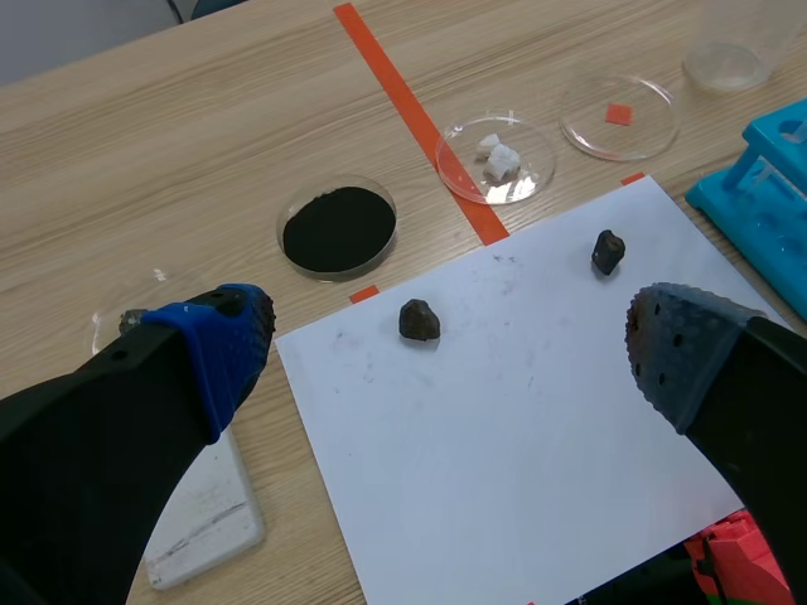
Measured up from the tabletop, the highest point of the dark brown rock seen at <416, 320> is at 2 cm.
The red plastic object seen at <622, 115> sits 40 cm from the camera.
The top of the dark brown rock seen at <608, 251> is 2 cm above the tabletop.
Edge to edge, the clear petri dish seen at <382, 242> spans 9 cm.
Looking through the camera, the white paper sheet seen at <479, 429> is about 30 cm away.
